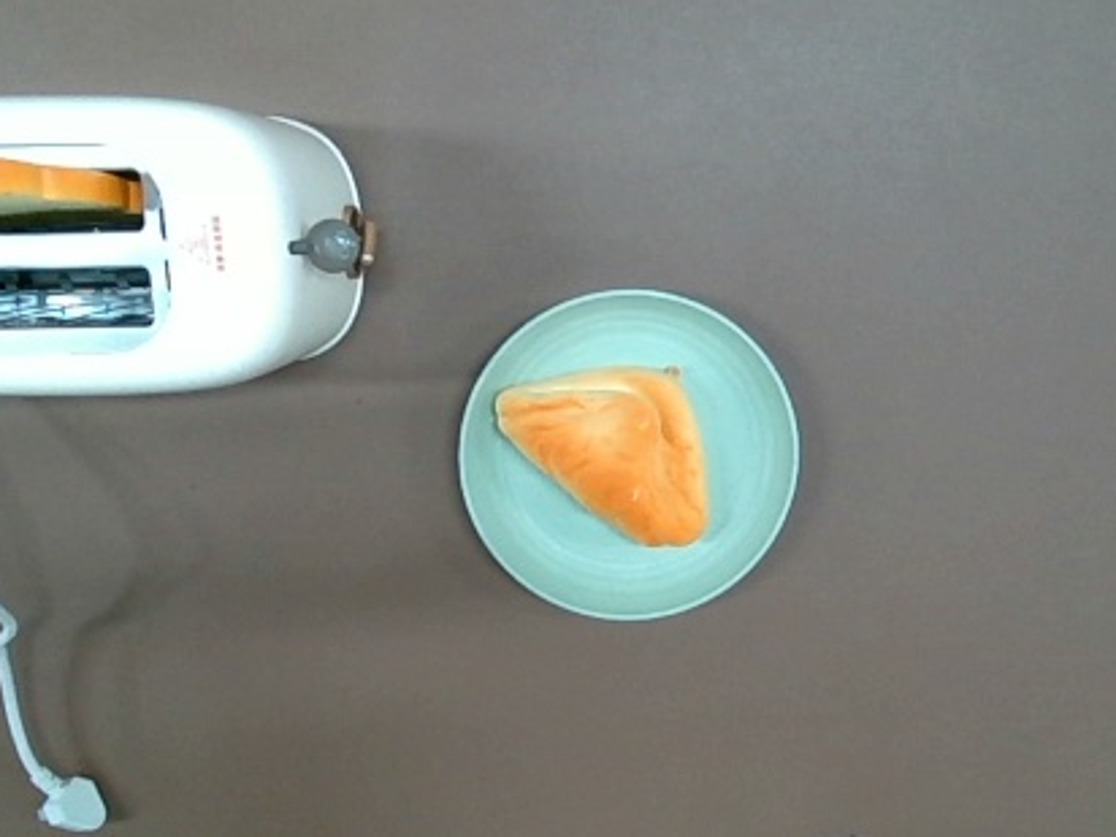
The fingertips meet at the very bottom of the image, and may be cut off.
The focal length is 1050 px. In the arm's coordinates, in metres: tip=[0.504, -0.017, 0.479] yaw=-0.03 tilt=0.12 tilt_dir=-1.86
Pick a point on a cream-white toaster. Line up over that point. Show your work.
Cream-white toaster: pixel (82, 245)
Going straight down, the gripper lands at: (590, 375)
Offset right in the picture ≈ -0.219 m
Offset up in the picture ≈ 0.083 m
Picture right, in the arm's axes = (cos(yaw), sin(yaw)) = (cos(-0.03), sin(-0.03)) = (1.000, -0.030)
Picture up, in the arm's axes = (-sin(yaw), cos(yaw)) = (0.030, 1.000)
Move = offset right · picture right + offset up · picture up = -0.219 · (1.000, -0.030) + 0.083 · (0.030, 1.000) = (-0.217, 0.090) m
New position = tip + move = (0.504, -0.017) + (-0.217, 0.090) = (0.287, 0.073) m
Distance to move = √((-0.217)² + 0.090²) = 0.235 m
Lined up to begin with (within 0.02 m)? 0.235 ≥ 0.02, so no
